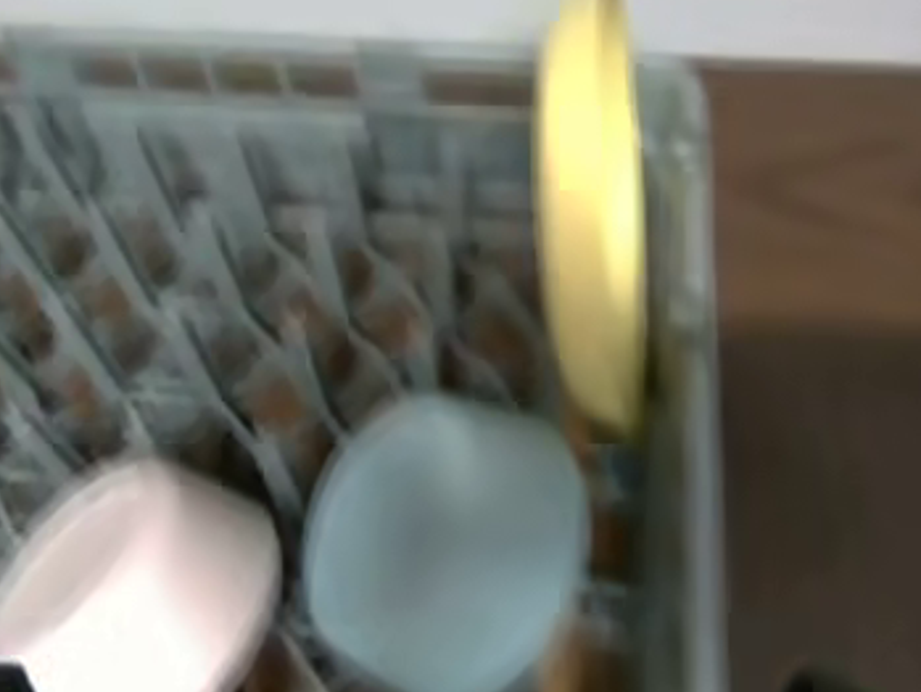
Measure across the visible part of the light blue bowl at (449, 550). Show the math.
Actual size: about 10.6 cm
Edge pixels: (312, 505), (575, 593)
Apparent size = sqrt((575 - 312)^2 + (593 - 505)^2) = 277 px
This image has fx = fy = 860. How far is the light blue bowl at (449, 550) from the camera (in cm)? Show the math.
Distance from the camera = focal length * actual size / apparent size = 860 * 10.6 / 277 = 32.9 cm
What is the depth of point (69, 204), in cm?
48.4
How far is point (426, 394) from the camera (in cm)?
42.6
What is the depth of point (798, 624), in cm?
36.9
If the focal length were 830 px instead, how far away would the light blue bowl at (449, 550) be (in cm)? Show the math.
Distance from the camera = focal length * actual size / apparent size = 830 * 10.6 / 277 = 31.8 cm
